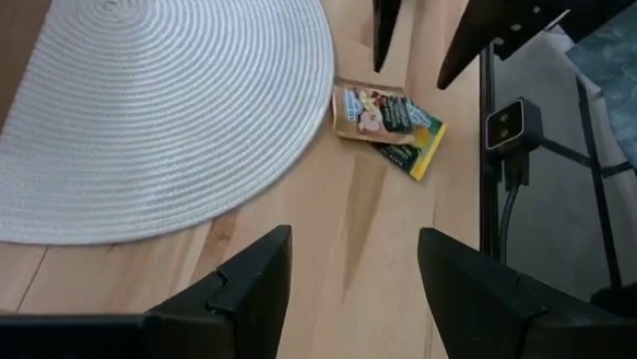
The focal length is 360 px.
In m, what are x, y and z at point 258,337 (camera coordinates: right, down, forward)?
(-0.012, 0.032, 0.071)

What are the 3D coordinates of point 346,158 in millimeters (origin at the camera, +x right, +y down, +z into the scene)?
(24, -18, 297)

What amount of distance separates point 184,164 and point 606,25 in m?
2.53

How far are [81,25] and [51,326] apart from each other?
0.30 metres

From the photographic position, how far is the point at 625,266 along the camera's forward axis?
159.4 cm

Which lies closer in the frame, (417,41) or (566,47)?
(417,41)

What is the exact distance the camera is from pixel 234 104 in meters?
0.28

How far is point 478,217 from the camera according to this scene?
0.32 m

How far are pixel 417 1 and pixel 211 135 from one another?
30.3cm

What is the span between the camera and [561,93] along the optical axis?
1949 mm

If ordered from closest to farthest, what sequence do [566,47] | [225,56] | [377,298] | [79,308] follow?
[79,308], [377,298], [225,56], [566,47]

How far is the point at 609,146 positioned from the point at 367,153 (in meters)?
2.27

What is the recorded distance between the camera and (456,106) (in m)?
0.37

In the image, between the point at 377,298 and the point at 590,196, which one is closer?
the point at 377,298

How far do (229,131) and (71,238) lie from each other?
12.1 centimetres

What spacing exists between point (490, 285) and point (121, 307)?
209 millimetres

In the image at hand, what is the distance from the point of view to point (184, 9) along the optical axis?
29.9cm

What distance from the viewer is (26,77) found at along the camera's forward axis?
237 mm

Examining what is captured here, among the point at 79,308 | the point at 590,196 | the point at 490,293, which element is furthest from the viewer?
the point at 590,196

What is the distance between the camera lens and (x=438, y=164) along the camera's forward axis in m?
0.33

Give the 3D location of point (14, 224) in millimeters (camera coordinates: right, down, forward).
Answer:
(-172, 26, 203)

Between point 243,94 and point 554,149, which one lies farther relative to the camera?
point 554,149

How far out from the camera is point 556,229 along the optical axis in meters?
1.53
